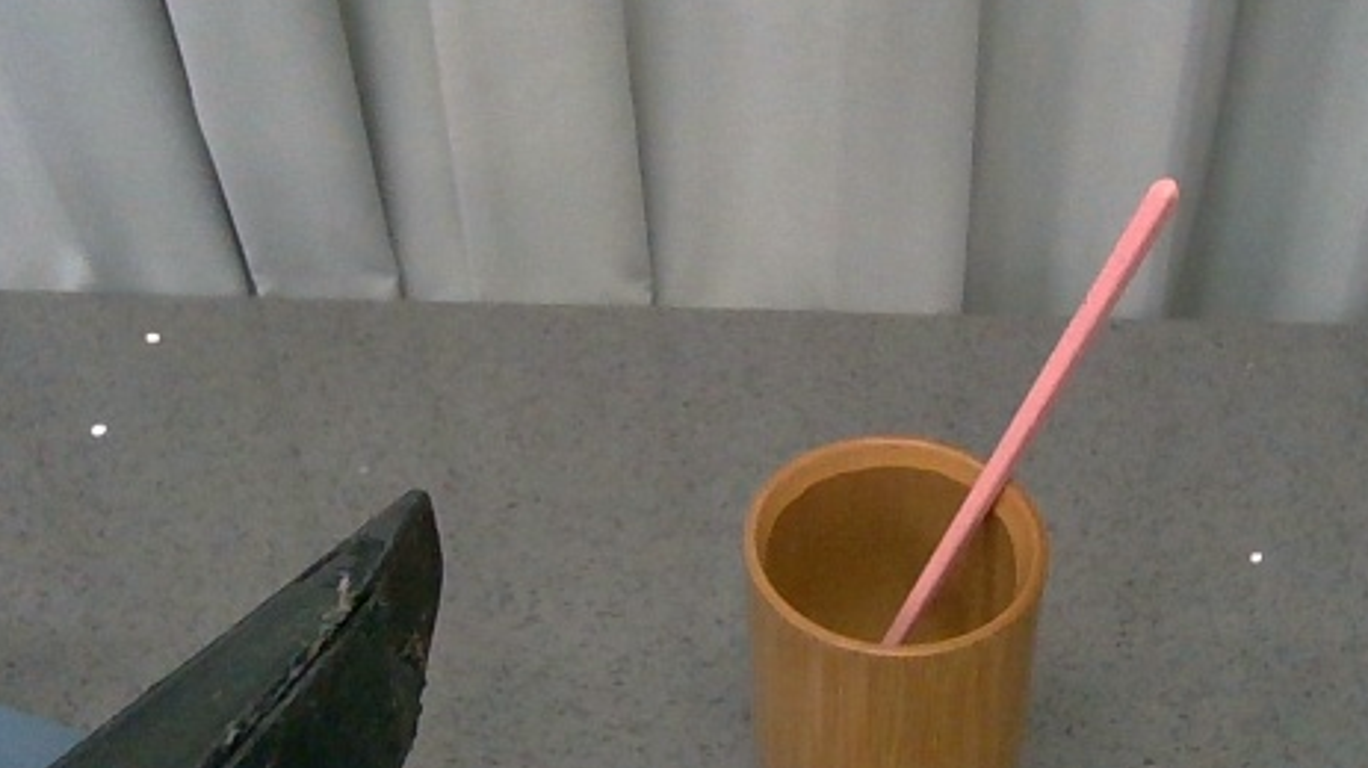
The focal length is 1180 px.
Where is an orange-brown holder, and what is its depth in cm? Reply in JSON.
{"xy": [896, 722], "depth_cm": 29.4}
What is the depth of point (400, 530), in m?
0.092
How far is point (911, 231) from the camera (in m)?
0.621
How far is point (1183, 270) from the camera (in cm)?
69.9
